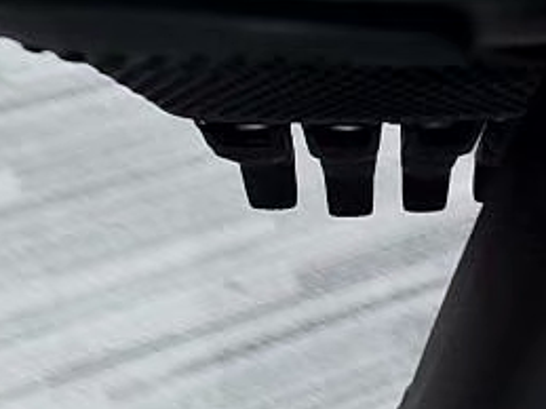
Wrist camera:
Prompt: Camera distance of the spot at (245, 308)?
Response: The camera is 636 millimeters from the spot at (245, 308).

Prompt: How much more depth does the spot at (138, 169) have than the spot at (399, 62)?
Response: Estimated 647 millimeters.

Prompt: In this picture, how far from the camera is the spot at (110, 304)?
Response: 652 millimeters from the camera.

